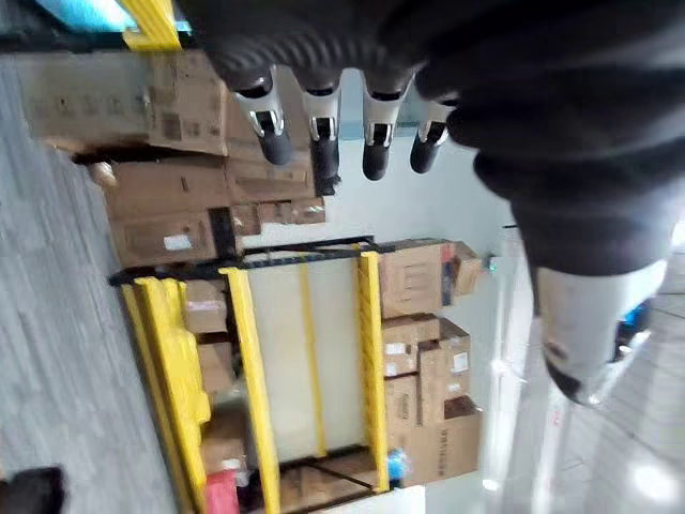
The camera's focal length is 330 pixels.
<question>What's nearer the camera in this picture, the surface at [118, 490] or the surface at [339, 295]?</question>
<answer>the surface at [118, 490]</answer>
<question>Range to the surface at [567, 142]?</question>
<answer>11 cm</answer>
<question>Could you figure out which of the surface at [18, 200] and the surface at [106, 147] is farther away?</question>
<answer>the surface at [106, 147]</answer>
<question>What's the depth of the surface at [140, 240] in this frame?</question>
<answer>144 cm</answer>
